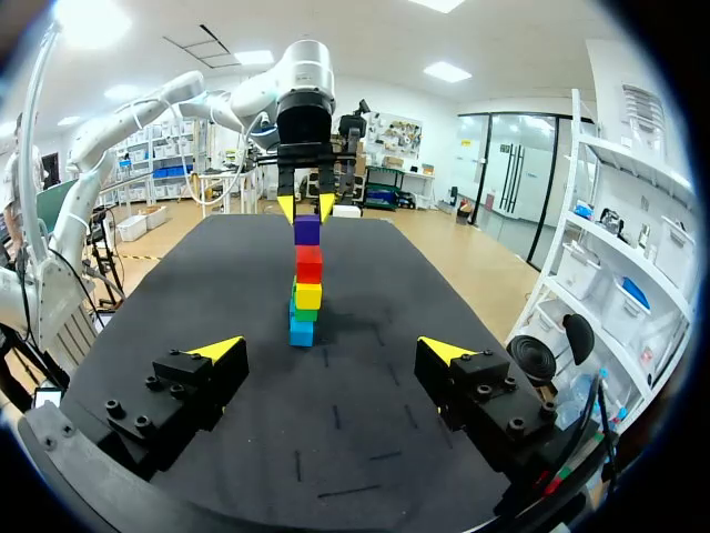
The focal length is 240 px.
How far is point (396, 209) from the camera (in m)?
4.25
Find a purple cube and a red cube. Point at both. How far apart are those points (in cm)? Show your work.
Purple cube: pixel (306, 224), depth ≈ 27.0 cm
Red cube: pixel (308, 260), depth ≈ 28.0 cm
Gap in the image plane ≈ 4.1 cm
Depth gap = 28.0 - 27.0 = 1.0 cm
Straight-line distance = √(gap in the image plane² + depth gap²) = √(4.1² + 1.0²) = 4.2 cm
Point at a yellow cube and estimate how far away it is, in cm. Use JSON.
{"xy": [308, 293], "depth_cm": 28.0}
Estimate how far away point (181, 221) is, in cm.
277.1
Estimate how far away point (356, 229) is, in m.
0.75
